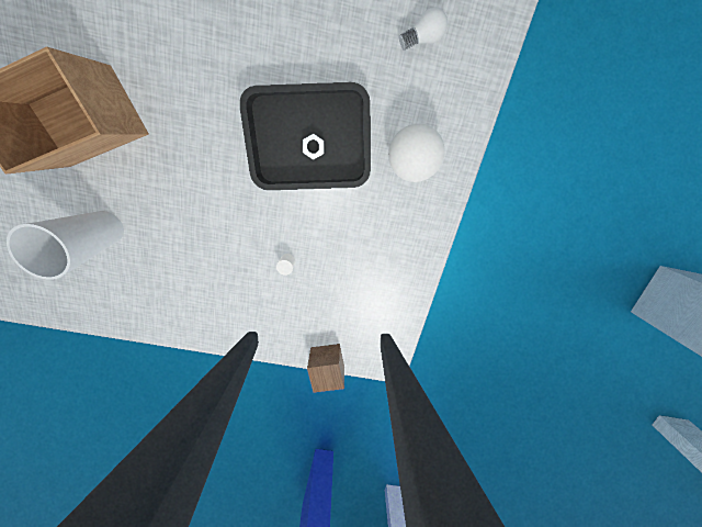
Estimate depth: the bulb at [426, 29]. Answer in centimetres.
33.0 centimetres
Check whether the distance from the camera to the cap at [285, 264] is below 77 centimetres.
yep
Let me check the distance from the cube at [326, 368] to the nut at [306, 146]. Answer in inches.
12.7 inches
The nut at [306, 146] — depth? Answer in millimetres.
386 millimetres
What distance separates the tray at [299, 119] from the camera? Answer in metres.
0.386 metres
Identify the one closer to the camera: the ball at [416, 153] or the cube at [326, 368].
the ball
